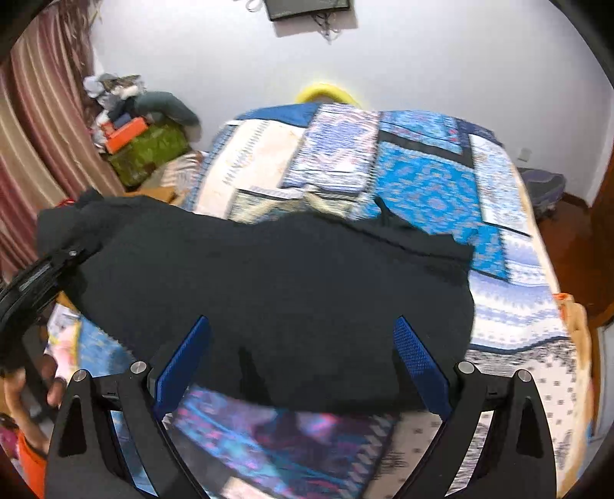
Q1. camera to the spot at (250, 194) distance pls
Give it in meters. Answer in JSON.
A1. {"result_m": 0.44}

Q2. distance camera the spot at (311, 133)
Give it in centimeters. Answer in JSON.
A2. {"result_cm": 50}

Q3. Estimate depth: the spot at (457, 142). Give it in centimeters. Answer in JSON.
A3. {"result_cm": 41}

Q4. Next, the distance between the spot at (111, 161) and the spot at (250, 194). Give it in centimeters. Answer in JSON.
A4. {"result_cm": 144}

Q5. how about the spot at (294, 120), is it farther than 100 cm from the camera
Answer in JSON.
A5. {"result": false}

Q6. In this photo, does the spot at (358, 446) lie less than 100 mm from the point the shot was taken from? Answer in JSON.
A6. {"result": false}

